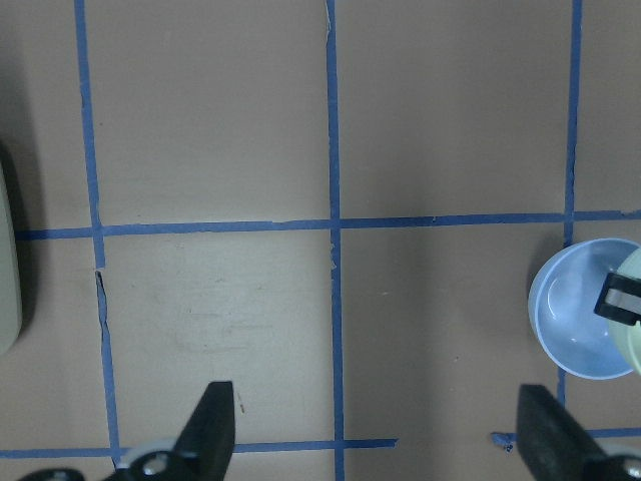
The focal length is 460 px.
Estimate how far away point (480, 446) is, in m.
0.509
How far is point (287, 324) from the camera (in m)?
0.488
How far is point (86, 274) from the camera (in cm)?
48.0
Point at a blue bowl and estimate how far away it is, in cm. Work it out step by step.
Position in the image: (573, 335)
Edge pixels: (577, 375), (586, 242)
Apparent span = √((586 - 577)² + (375 - 242)²) = 133 px
Actual span ≈ 12.8 cm
Depth = focal length · actual span / apparent span = 460 · 12.8 / 133 = 44.3 cm
